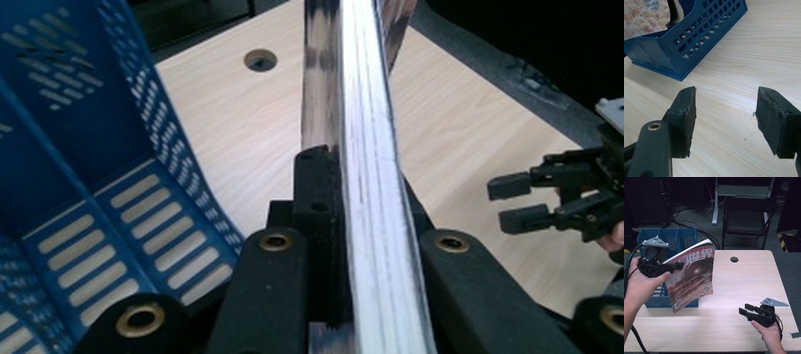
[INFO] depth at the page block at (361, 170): 7.1 cm
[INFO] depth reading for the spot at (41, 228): 43.3 cm
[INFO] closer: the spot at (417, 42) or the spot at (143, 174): the spot at (143, 174)
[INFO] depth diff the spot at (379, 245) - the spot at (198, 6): -150.7 cm
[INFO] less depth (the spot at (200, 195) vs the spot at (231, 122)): the spot at (200, 195)
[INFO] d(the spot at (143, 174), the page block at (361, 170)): 45.7 cm
